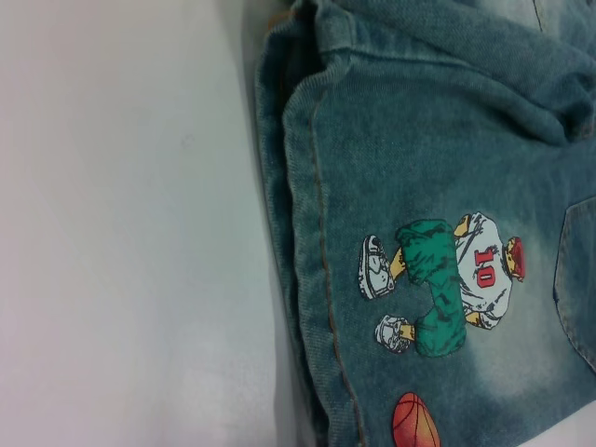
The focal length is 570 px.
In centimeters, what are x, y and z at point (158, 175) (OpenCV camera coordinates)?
(-3.6, -1.4, 15.4)

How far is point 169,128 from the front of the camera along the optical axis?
0.520ft

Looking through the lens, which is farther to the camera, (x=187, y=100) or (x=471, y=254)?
(x=471, y=254)

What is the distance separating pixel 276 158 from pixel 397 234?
0.229 ft

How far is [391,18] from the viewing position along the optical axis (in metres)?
0.20

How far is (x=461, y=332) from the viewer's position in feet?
0.85

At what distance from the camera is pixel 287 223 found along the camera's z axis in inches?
7.37

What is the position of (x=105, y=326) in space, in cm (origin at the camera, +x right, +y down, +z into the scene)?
(-4.5, 2.4, 13.9)

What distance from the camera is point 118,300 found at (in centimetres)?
14.2

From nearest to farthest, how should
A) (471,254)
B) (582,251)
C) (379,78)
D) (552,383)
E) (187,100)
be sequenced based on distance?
(187,100) → (379,78) → (471,254) → (552,383) → (582,251)

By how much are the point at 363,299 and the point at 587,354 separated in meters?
0.24

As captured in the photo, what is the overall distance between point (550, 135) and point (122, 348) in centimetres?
28.2

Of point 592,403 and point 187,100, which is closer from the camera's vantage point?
point 187,100

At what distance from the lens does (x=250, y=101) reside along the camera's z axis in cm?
18.3

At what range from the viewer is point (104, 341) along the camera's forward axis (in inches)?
5.46

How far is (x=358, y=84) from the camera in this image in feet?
0.70

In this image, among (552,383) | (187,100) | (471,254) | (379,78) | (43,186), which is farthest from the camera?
(552,383)

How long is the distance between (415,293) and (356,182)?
0.06 m

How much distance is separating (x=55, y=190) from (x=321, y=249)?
3.57 inches

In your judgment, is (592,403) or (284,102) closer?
(284,102)

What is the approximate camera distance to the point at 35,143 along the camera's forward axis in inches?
5.15

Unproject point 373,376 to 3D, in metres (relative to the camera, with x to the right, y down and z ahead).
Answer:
(0.030, 0.055, 0.209)

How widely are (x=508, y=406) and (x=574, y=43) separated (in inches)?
11.21
